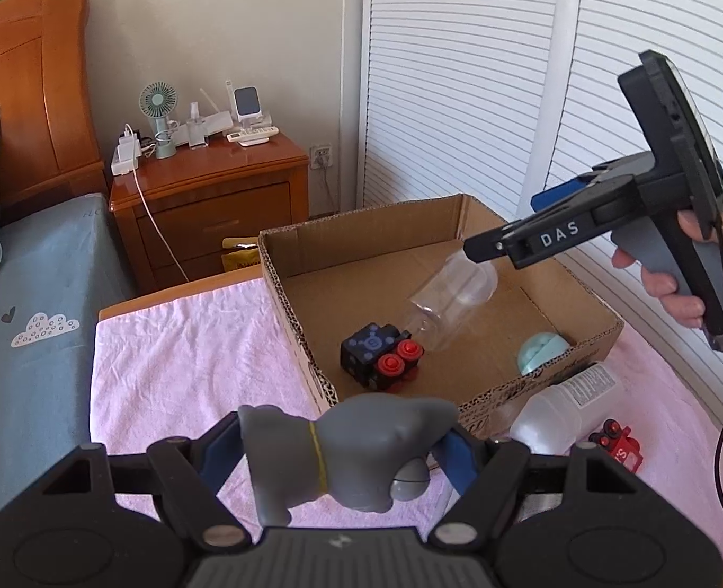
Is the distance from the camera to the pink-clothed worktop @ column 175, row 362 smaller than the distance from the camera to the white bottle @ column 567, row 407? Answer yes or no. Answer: No.
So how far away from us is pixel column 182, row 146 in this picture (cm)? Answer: Estimated at 96.4 centimetres.
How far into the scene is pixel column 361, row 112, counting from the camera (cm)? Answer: Pixel column 361, row 112 sits about 128.3 centimetres away.
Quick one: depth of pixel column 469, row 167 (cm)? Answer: That's 90.5 centimetres.
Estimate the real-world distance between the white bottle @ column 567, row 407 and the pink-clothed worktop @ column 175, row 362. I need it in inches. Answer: Roughly 12.9 inches in a straight line.
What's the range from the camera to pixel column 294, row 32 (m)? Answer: The camera is 1.040 metres from pixel column 294, row 32.
